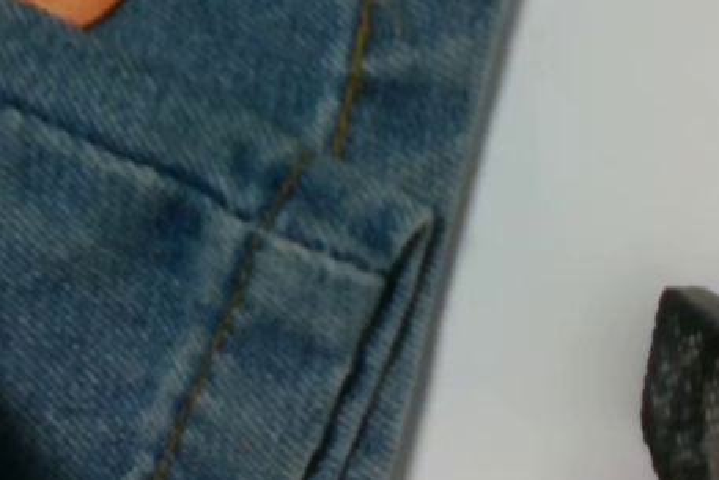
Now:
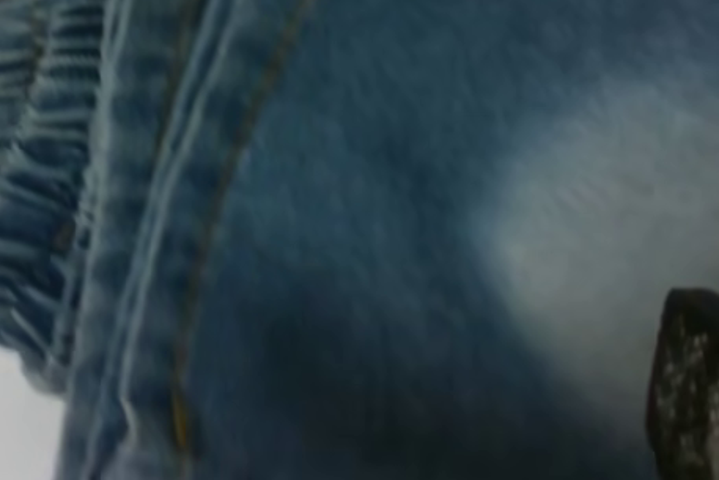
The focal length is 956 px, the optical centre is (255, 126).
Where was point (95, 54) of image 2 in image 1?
out of view
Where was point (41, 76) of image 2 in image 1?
out of view
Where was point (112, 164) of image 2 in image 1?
out of view
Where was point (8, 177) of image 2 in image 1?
out of view
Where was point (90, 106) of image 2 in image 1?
out of view
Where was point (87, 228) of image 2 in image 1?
out of view
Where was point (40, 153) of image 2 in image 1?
out of view
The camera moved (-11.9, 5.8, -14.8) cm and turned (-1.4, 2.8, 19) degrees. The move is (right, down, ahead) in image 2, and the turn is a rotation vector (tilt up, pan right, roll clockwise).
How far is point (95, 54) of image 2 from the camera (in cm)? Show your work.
Same point in image 1: out of view, so can't triangulate
Depth by eye ≈ 22.3 cm
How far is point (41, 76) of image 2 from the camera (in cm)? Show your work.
Same point in image 1: out of view, so can't triangulate
Depth by eye ≈ 22.8 cm
